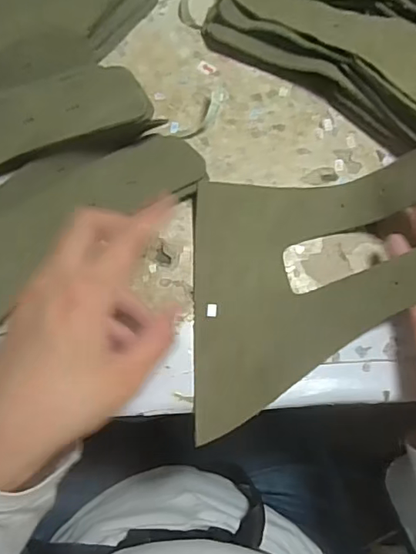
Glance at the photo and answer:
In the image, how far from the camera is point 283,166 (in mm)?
349

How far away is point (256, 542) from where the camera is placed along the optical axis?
0.347m

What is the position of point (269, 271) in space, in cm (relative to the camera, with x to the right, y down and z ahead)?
(3.7, -0.2, 33.1)

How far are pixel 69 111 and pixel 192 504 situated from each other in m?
0.278

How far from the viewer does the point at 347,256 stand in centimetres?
33.9

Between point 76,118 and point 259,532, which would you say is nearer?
point 76,118

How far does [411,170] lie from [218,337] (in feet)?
0.467

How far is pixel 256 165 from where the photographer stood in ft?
1.144

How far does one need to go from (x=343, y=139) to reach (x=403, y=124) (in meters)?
0.037

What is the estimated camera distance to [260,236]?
335 mm

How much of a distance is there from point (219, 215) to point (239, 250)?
2.5 centimetres

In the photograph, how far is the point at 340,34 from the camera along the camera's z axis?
13.31 inches

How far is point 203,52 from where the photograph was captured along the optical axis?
1.190 feet

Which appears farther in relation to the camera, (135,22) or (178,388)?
(135,22)

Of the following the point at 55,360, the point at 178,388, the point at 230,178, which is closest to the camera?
the point at 55,360

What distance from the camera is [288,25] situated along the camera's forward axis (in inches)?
13.50

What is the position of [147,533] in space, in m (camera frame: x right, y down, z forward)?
(-0.043, 0.182, 0.347)

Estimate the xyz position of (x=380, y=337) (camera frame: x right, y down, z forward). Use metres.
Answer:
(0.106, 0.039, 0.329)

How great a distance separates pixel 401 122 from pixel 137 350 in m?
0.214

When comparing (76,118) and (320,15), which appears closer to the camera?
(76,118)

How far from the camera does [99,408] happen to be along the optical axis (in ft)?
0.771

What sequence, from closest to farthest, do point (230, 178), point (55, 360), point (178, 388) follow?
point (55, 360) < point (178, 388) < point (230, 178)

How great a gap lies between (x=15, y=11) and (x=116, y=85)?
0.275ft
